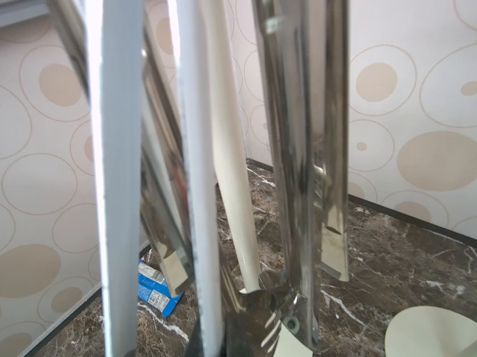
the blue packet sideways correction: Left: 12 cm
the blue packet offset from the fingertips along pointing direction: 25 cm
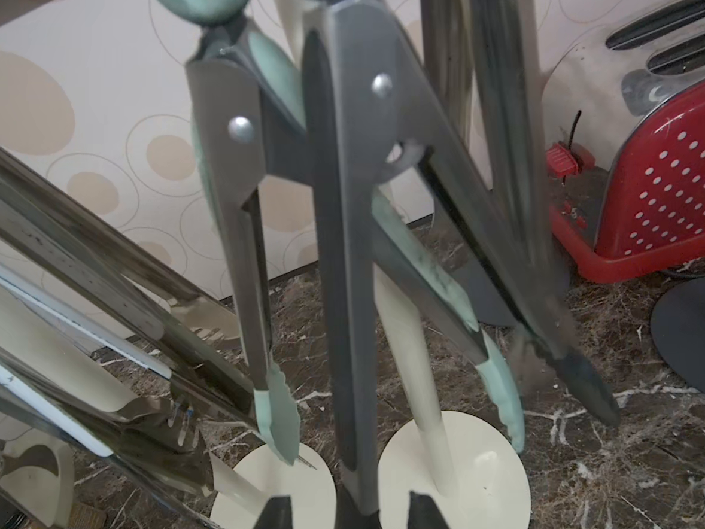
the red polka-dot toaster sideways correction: Right: 27 cm
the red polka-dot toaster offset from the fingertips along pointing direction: 28 cm
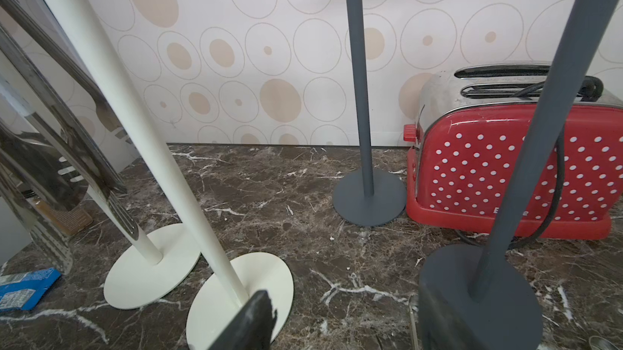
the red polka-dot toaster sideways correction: Right: 15 cm
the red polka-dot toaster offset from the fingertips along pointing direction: 22 cm
